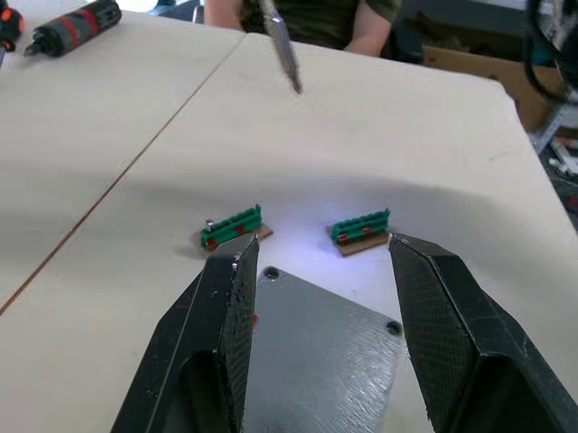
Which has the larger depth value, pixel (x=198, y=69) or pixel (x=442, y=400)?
pixel (x=198, y=69)
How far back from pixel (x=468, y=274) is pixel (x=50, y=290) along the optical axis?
0.147 m
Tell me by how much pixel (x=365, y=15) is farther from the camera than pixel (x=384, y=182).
0.479 m
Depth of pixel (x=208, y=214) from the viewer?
0.276 m
